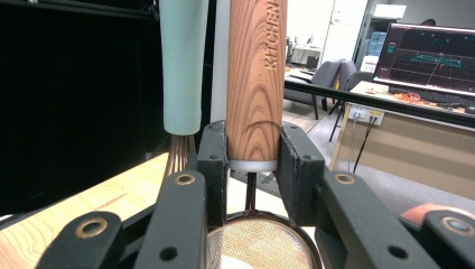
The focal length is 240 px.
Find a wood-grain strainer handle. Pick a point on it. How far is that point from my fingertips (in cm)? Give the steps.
Where the fingertips would meet: pixel (256, 148), depth: about 11.2 cm
Wood-grain strainer handle: pixel (257, 79), depth: about 9.1 cm
Ahead = object depth - fingertip depth = 9.1 - 11.2 = -2.1 cm
Right of the fingertips: about -0.1 cm
Down from the fingertips: about -2.7 cm
Total distance = sqrt(ahead^2 + right^2 + down^2) = sqrt((-2.1)^2 + (-0.1)^2 + (-2.7)^2) = 3.4 cm
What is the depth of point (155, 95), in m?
1.41
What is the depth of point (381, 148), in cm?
138.5
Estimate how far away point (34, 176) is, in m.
1.03
